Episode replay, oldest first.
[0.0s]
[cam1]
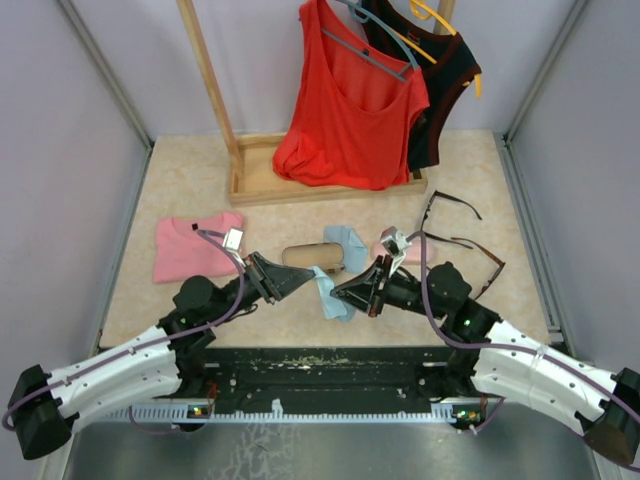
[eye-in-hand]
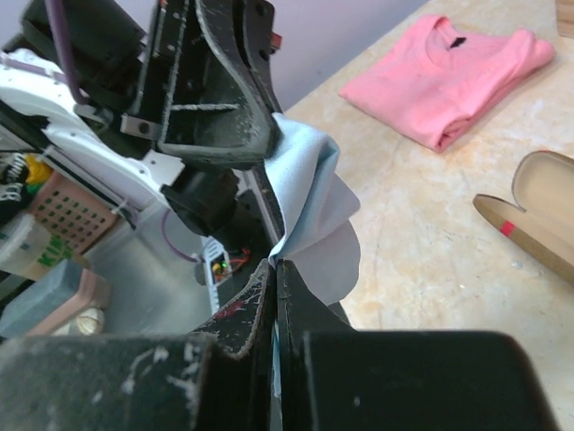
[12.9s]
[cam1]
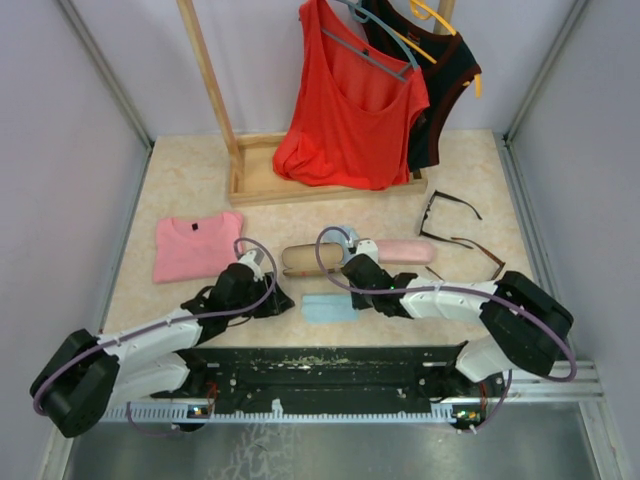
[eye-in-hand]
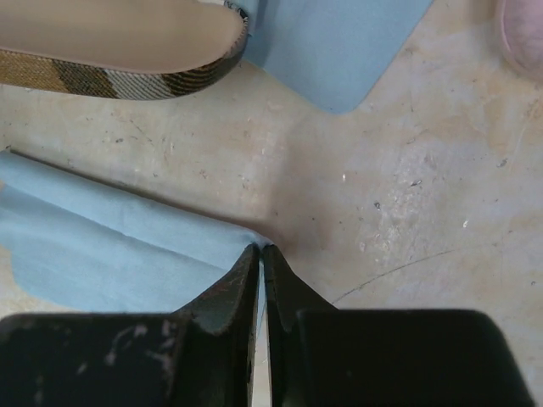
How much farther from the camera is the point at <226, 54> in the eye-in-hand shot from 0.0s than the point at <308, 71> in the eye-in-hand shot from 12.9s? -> 4.3 centimeters
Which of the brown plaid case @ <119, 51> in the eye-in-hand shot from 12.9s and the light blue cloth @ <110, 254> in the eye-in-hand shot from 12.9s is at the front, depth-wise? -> The brown plaid case
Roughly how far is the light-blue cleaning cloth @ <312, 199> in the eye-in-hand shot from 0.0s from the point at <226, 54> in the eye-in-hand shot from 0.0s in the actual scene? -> 8.7 centimeters
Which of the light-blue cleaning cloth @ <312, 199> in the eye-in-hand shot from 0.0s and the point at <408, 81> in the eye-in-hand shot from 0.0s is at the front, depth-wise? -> The light-blue cleaning cloth @ <312, 199> in the eye-in-hand shot from 0.0s
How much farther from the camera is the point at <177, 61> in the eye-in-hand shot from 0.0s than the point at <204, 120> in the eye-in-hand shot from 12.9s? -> 5.2 centimeters
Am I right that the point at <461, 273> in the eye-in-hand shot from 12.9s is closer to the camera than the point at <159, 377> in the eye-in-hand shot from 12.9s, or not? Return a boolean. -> False
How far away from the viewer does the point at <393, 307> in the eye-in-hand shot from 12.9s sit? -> 15.0 centimeters
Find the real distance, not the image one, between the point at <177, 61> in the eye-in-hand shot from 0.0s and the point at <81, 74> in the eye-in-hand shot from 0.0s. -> 10.9 centimeters
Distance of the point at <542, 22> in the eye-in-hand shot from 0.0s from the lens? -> 48.3 centimeters
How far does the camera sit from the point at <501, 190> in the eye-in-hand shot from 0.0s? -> 37.9 centimeters
